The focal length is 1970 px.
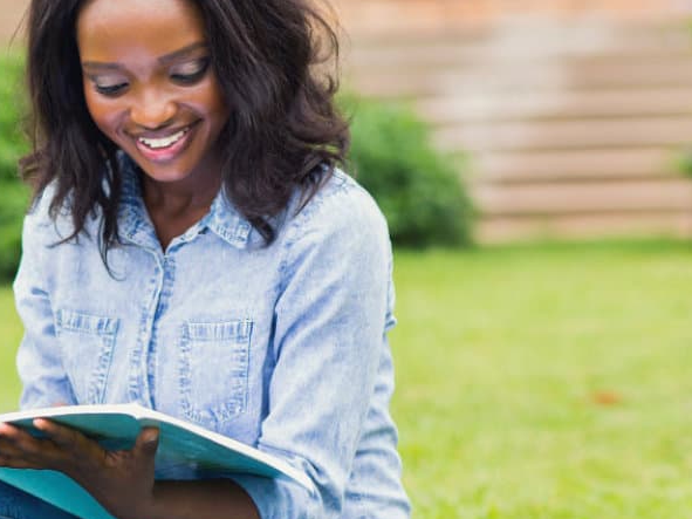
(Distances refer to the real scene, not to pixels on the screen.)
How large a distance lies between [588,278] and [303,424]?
693 centimetres

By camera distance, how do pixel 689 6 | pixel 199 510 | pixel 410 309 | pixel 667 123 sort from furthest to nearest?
1. pixel 689 6
2. pixel 667 123
3. pixel 410 309
4. pixel 199 510

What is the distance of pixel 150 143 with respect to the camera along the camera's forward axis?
90.9 inches

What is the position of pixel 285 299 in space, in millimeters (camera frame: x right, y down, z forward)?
(-70, 46, 2259)

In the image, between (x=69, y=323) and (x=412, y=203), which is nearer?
(x=69, y=323)

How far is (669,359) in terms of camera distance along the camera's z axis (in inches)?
254

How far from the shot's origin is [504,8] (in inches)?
645

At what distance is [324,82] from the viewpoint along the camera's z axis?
8.09 feet

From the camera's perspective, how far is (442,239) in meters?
11.2

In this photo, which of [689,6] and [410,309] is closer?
[410,309]

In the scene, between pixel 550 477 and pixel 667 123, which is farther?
pixel 667 123

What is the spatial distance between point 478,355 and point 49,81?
4.26 metres

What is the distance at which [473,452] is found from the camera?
15.9ft

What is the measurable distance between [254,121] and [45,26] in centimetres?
29

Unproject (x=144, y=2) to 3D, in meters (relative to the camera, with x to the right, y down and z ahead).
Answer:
(-0.23, -0.29, 2.23)

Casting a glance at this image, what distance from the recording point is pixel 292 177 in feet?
7.54

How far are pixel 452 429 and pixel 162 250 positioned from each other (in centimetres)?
285

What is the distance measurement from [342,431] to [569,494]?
2.20 metres

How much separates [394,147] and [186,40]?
869cm

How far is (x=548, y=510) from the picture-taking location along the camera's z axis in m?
4.18

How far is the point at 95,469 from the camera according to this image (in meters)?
2.08

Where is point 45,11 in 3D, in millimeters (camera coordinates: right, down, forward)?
(-359, -297, 2335)

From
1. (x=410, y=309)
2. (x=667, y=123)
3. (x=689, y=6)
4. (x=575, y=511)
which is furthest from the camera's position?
(x=689, y=6)
